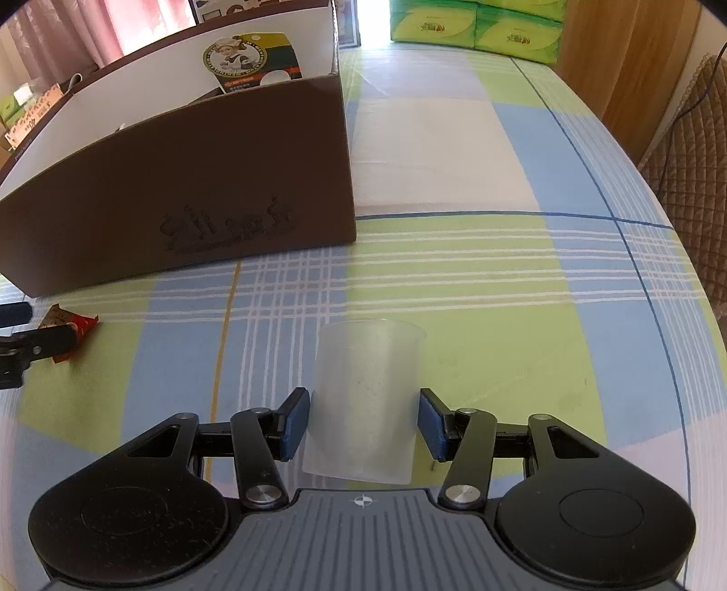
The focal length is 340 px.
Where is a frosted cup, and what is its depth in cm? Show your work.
Location: (364, 401)
Endpoints: (355, 479), (374, 319)
Apparent size = √((374 - 355)² + (479 - 319)²) = 161 px
Physical size ≈ 6.0 cm
Distance = focal length · physical size / apparent size = 340 · 6.0 / 161 = 12.7 cm
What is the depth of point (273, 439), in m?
0.093
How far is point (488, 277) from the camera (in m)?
0.202
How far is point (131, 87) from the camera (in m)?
0.263
